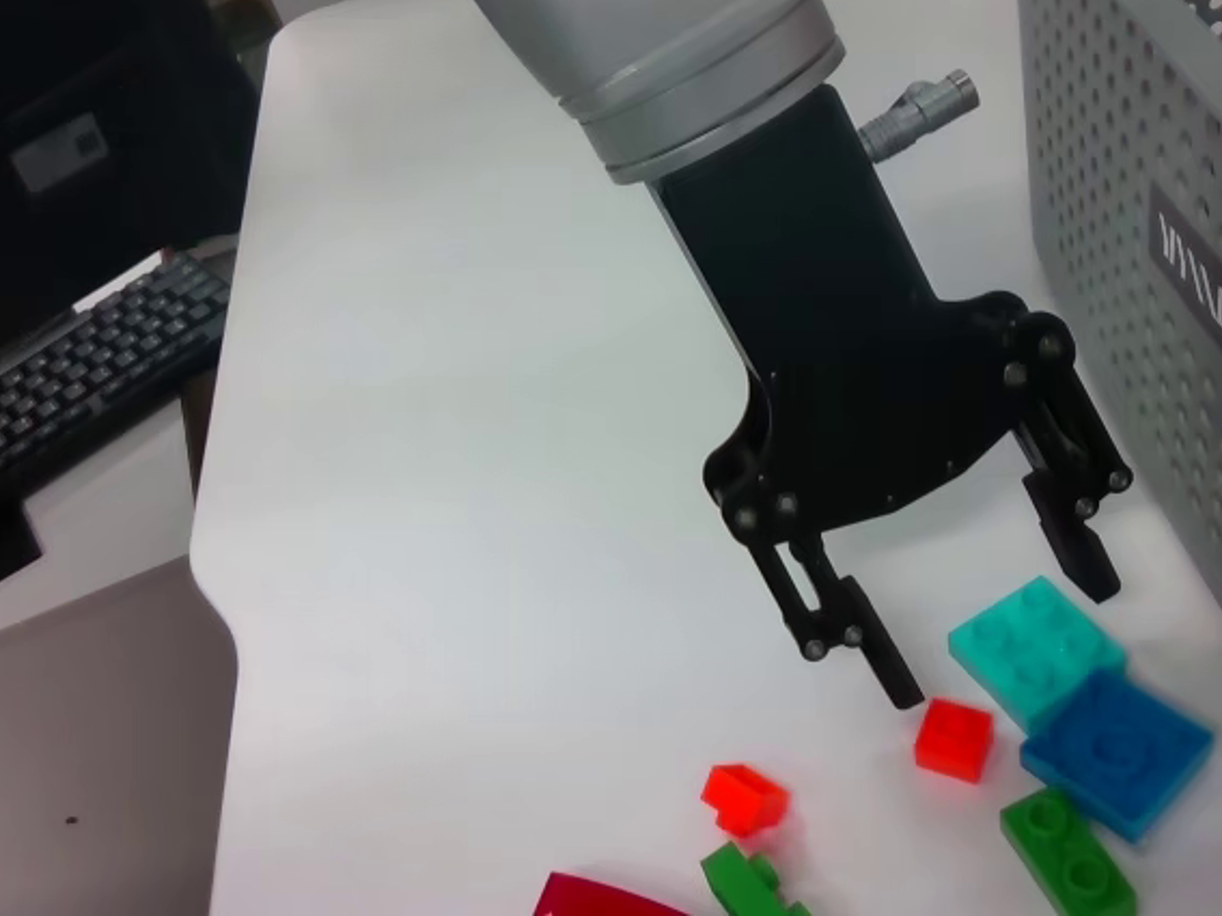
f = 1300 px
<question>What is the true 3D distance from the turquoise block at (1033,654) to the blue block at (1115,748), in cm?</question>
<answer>around 3.0 cm</answer>
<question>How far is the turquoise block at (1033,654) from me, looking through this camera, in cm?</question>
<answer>around 32.9 cm</answer>
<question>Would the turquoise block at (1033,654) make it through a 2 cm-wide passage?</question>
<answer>no</answer>
